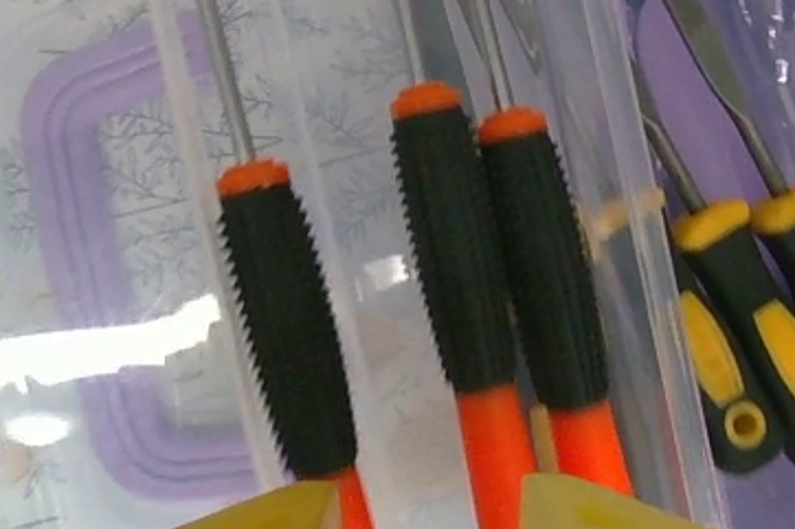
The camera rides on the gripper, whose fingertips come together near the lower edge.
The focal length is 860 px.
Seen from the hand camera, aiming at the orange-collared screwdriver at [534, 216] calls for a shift up.
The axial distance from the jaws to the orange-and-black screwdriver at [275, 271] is four centimetres.
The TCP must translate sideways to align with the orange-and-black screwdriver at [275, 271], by two centimetres left.
